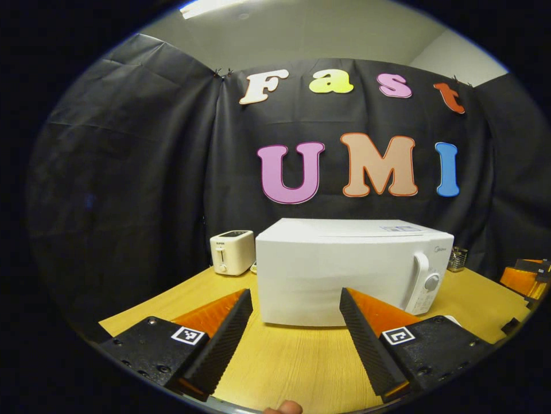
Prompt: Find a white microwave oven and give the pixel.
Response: x=350, y=270

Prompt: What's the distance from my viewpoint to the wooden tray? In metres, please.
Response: not in this picture

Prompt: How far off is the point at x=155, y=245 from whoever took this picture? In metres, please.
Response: 0.605 m

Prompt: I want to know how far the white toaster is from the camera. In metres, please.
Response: 0.633 m

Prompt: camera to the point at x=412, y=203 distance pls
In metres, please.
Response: 0.612 m

